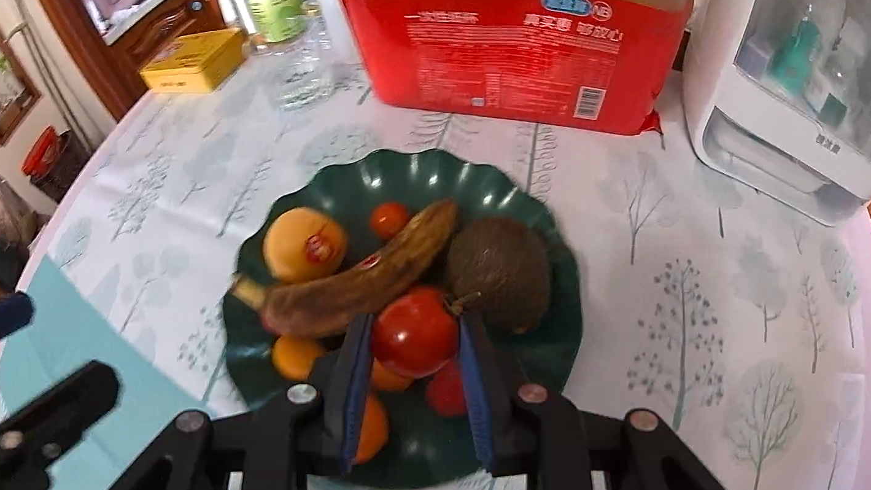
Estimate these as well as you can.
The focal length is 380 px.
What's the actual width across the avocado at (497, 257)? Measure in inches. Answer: About 2.4 inches.
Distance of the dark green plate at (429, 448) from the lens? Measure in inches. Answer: The depth is 7.4 inches.
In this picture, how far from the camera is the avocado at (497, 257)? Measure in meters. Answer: It's roughly 0.201 meters from the lens.
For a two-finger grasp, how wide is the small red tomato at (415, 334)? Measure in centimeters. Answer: I'd estimate 2.7 centimeters.
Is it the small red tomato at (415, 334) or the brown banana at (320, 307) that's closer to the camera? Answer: The small red tomato, it seems.
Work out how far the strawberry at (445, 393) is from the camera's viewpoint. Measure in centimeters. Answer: It's 18.9 centimeters away.
